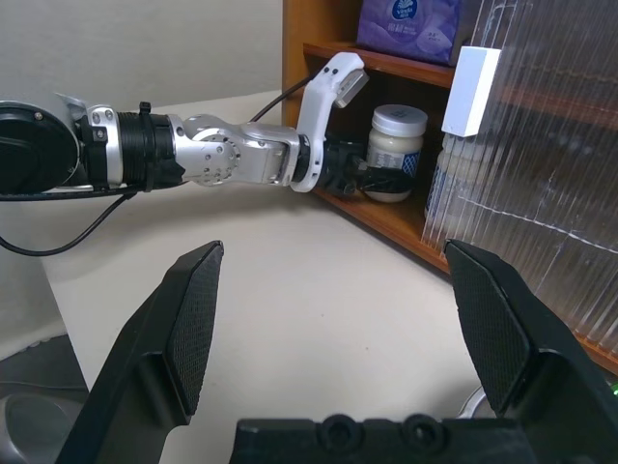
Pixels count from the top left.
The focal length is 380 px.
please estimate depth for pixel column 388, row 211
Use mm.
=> 385 mm from the camera.
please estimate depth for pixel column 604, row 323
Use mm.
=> 247 mm from the camera.
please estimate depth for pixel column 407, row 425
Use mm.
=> 62 mm from the camera.
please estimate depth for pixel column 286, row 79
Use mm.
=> 394 mm from the camera.
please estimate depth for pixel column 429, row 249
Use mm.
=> 336 mm from the camera.
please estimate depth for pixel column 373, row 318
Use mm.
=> 296 mm from the camera.
